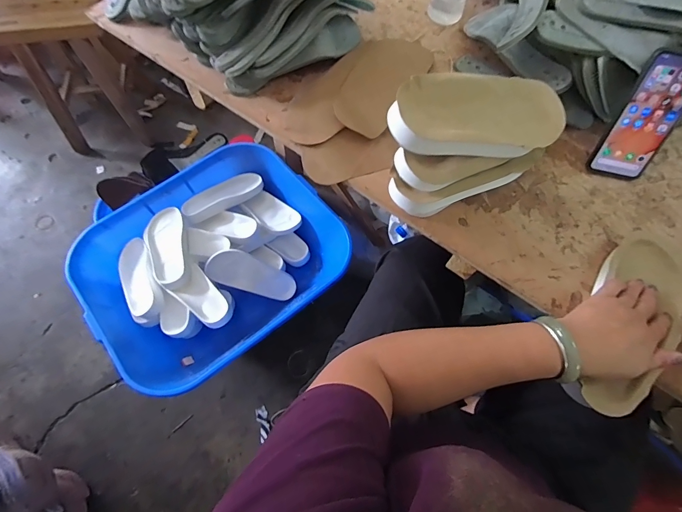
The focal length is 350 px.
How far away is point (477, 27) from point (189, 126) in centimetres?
121.7

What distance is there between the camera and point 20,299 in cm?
116.0

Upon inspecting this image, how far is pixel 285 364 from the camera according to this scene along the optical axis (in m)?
1.100

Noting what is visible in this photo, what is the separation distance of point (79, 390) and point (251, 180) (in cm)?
82.3

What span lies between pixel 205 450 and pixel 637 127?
1213mm

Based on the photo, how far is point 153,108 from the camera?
1.484 m

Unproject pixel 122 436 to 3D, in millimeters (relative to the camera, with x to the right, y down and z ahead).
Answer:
(-632, 521, 1018)

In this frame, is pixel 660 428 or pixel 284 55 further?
pixel 660 428

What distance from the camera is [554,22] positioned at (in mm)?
507

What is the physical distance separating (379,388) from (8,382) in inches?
50.12

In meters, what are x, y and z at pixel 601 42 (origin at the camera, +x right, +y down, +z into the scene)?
(0.363, -0.297, 0.490)

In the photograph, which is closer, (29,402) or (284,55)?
(284,55)

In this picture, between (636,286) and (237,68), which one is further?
(237,68)

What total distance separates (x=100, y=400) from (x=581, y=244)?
128.8cm

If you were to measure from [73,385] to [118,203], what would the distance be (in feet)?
1.865

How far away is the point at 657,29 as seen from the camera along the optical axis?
0.462 metres

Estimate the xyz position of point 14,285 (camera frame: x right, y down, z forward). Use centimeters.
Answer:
(-109.4, 9.7, 117.7)

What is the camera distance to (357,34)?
2.039 feet

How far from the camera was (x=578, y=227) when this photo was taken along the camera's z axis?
1.645 feet

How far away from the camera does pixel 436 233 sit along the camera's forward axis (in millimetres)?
494

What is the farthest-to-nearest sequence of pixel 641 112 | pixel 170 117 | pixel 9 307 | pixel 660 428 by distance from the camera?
pixel 170 117 → pixel 9 307 → pixel 660 428 → pixel 641 112

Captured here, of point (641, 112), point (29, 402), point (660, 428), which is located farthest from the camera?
point (29, 402)

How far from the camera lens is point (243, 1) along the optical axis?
51.2 centimetres
